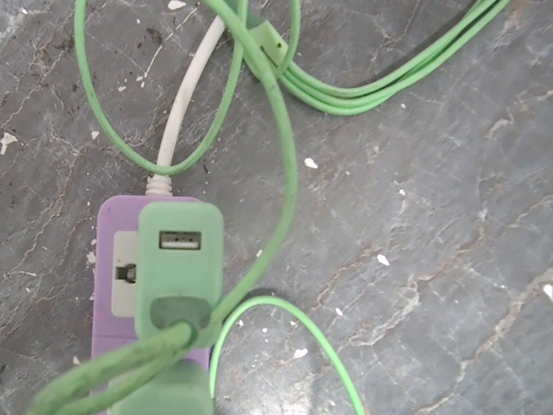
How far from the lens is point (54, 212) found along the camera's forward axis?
0.528 ft

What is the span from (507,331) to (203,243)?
0.17 metres

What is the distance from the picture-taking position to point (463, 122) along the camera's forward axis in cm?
22.2

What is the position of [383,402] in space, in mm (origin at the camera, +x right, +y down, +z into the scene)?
(49, 89, 189)

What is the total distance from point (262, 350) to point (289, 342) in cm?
1.4

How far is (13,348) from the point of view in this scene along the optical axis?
14.5 centimetres

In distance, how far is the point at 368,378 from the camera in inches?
7.43

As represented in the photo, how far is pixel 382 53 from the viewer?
218 mm

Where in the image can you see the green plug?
[163, 406]

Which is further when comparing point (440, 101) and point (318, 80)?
point (440, 101)

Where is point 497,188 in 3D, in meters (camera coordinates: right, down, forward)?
(0.103, -0.007, 0.220)

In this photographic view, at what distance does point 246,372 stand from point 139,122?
0.424 ft

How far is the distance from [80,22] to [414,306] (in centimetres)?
20.7

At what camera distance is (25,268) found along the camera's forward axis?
6.01 inches

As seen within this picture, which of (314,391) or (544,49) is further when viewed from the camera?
(544,49)

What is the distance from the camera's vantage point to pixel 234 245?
18.2cm

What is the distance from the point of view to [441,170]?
0.705 ft

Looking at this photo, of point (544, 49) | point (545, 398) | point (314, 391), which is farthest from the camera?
point (544, 49)
